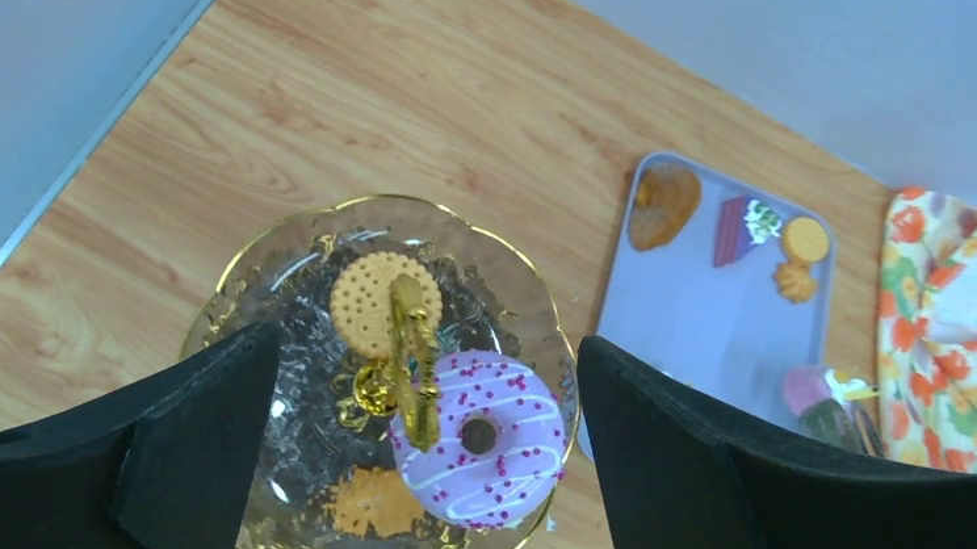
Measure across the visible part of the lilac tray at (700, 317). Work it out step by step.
Physical size ≈ 22.4 cm
Edge pixels: (617, 243), (826, 331)
Size in the image = √((826 − 617)² + (331 − 243)²) = 227 px
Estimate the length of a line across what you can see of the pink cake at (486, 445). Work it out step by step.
Physical size ≈ 5.3 cm
Edge pixels: (439, 409), (548, 493)
Size in the image = √((548 − 439)² + (493 − 409)²) = 138 px
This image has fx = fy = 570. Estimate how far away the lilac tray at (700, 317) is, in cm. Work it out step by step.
Distance from the camera = focal length × physical size ÷ size in the image = 570 × 22.4 ÷ 227 = 56.2 cm
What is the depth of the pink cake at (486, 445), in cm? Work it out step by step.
Distance from the camera = focal length × physical size ÷ size in the image = 570 × 5.3 ÷ 138 = 21.9 cm
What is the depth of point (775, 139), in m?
0.59
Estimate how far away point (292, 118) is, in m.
0.51
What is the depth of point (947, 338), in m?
0.56
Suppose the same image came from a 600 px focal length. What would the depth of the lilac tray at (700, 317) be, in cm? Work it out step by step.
Distance from the camera = focal length × physical size ÷ size in the image = 600 × 22.4 ÷ 227 = 59.2 cm
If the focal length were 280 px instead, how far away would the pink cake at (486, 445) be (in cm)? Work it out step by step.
Distance from the camera = focal length × physical size ÷ size in the image = 280 × 5.3 ÷ 138 = 10.8 cm
